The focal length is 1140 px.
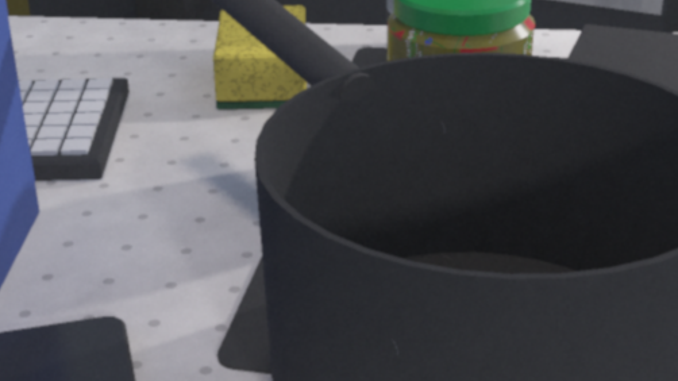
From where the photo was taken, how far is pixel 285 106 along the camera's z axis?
509 mm

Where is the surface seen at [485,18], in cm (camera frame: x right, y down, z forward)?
(7.9, -9.3, 62.1)

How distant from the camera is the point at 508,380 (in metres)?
0.408

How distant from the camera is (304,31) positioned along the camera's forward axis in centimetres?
56.9

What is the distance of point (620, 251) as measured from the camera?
56.8cm

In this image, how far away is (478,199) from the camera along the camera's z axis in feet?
1.949

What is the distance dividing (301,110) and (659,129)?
16.3 cm

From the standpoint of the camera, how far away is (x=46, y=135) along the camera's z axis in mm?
713

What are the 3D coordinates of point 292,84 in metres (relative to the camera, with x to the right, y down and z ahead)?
(-0.032, -0.072, 0.775)

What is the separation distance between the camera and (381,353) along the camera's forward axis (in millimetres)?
419

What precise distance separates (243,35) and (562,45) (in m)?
0.250

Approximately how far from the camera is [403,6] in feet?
2.094

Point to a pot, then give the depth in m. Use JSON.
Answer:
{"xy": [490, 196], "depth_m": 0.592}
